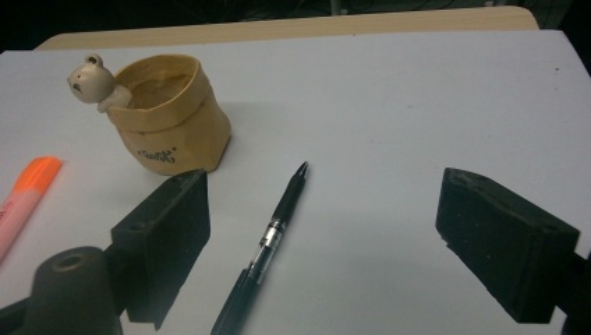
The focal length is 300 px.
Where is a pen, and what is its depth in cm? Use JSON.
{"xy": [240, 307], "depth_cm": 17.2}
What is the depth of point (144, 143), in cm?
21.8
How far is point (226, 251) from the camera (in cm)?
20.4
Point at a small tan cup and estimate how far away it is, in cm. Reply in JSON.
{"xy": [173, 123], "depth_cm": 20.7}
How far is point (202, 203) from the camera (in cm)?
8.9
